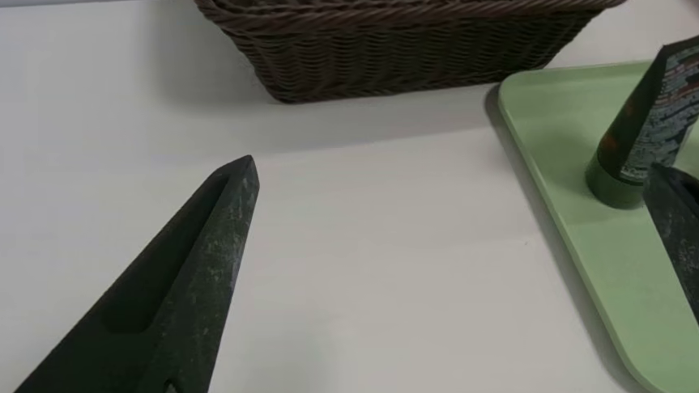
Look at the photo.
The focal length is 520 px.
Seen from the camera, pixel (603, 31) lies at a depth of 46.7 cm.
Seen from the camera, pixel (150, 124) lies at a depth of 39.3 cm.
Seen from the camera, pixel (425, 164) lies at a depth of 36.7 cm.
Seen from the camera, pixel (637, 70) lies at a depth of 41.9 cm.
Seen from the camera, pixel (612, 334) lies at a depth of 27.4 cm.
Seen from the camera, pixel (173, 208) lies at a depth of 34.5 cm.
